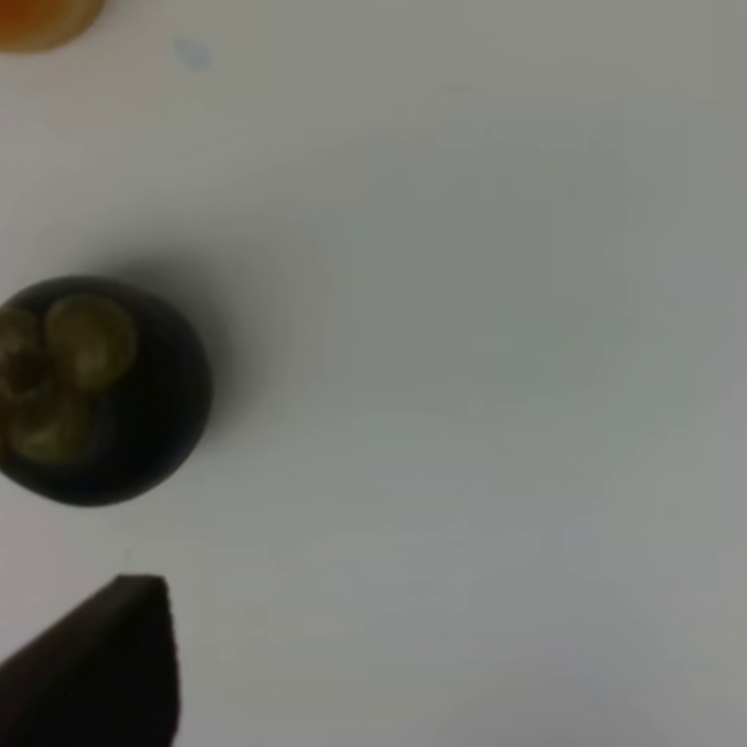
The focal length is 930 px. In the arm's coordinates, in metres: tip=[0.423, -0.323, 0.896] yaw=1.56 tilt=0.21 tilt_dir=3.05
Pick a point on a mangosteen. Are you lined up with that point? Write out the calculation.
Mangosteen: at (84, 388)
Going straight down, the gripper lands at: (467, 376)
Error right in the picture ≈ -0.098 m
Error up in the picture ≈ 0.007 m
Picture right, in the arm's axes = (cos(yaw), sin(yaw)) = (cos(1.56), sin(1.56)) = (0.011, 1.000)
Picture up, in the arm's axes = (-sin(yaw), cos(yaw)) = (-1.000, 0.011)
Move = error right × picture right + error up × picture up = -0.098 × (0.011, 1.000) + 0.007 × (-1.000, 0.011) = (-0.008, -0.098) m
Target = tip + move = (0.423, -0.323) + (-0.008, -0.098) = (0.415, -0.421) m
Length of the move = √((-0.008)² + (-0.098)²) = 0.098 m
Lined up (within 0.02 m)? 0.098 ≥ 0.02, so no
